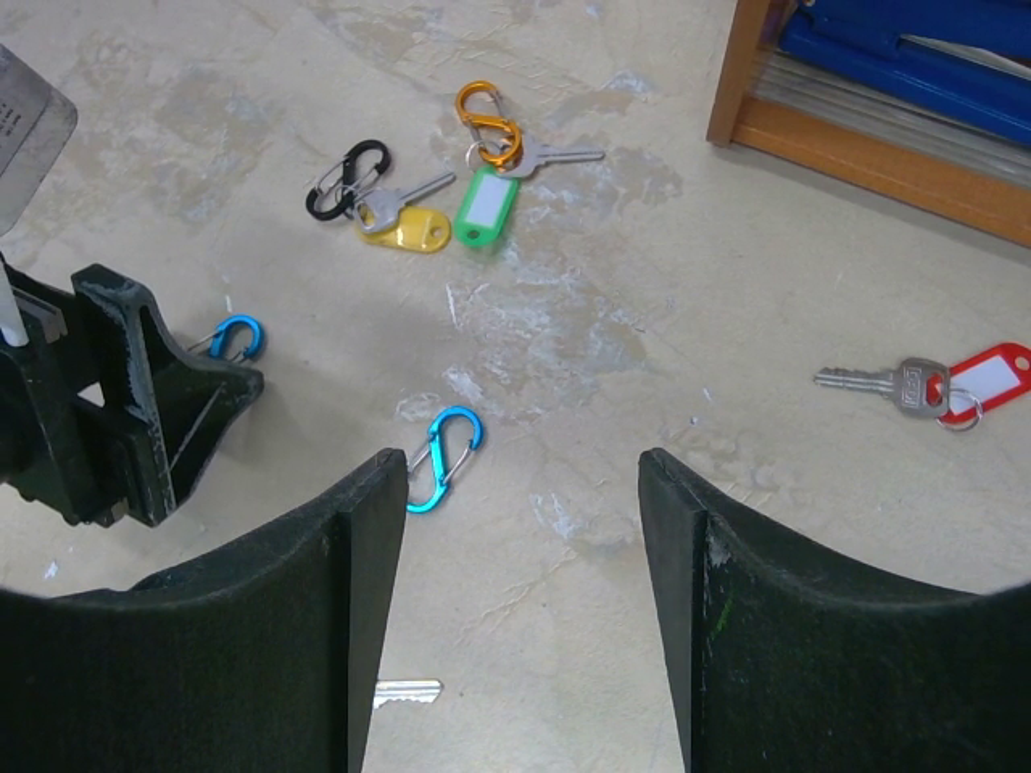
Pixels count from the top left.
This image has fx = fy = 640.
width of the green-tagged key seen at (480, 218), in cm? Around 2.2 cm, I'd say.
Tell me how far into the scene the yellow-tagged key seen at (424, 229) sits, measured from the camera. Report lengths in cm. 30.6 cm, roughly.
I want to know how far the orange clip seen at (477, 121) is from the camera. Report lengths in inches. It's 12.2 in away.
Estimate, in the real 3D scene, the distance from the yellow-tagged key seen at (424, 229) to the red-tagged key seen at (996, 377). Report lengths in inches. Around 10.2 in, point to point.
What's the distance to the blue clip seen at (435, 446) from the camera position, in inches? It's roughly 11.1 in from the lens.
